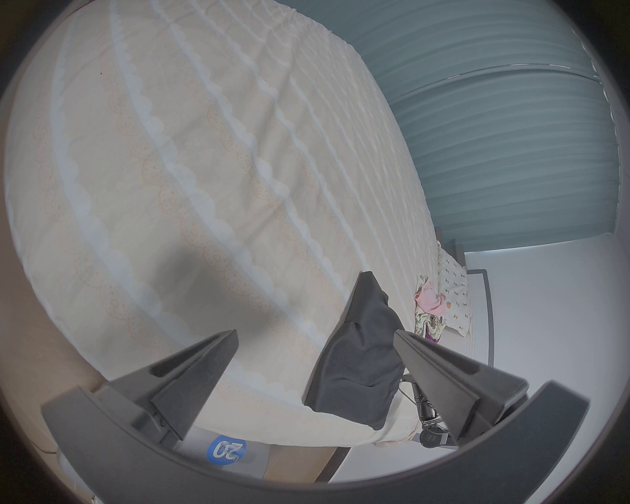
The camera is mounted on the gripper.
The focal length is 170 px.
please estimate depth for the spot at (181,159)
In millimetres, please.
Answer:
Somewhere near 99mm.
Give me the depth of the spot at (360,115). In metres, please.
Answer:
The spot at (360,115) sits about 0.372m away.
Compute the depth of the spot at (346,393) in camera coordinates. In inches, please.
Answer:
The camera is 7.8in from the spot at (346,393).
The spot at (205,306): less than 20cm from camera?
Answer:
Yep.
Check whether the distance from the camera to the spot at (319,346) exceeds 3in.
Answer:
Yep.
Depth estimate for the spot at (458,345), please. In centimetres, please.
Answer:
Roughly 90.9cm from the viewpoint.
